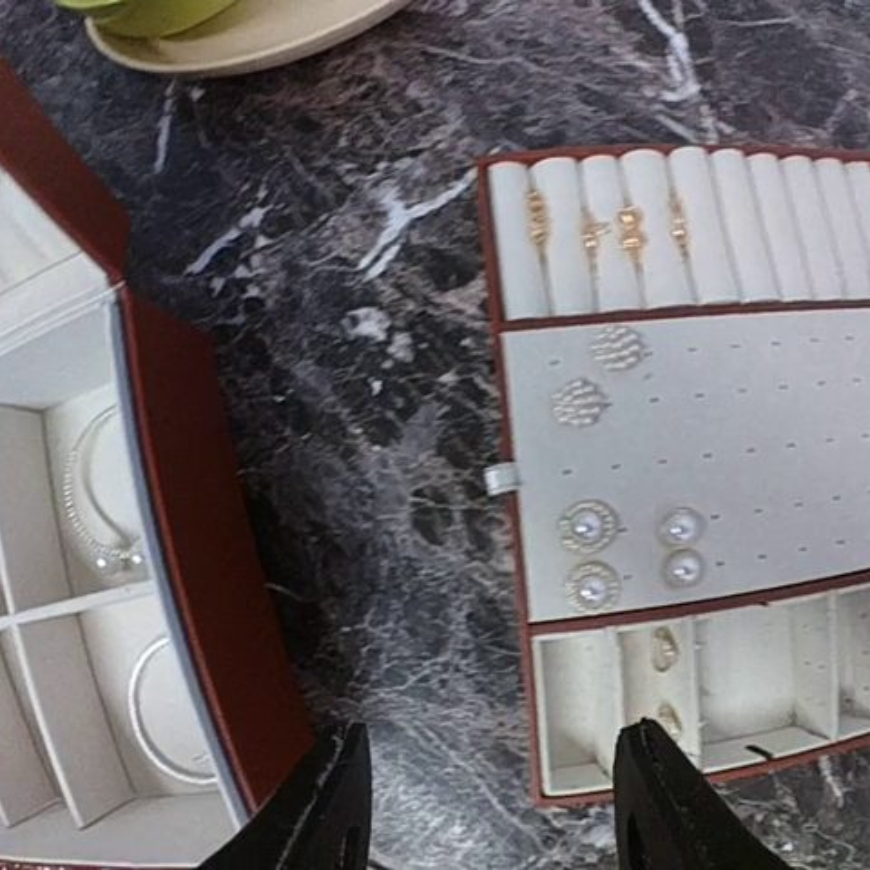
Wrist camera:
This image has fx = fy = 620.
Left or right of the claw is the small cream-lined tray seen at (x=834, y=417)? right
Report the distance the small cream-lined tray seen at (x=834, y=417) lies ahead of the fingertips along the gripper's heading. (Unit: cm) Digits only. 10
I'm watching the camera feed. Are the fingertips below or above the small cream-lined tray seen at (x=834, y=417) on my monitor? below
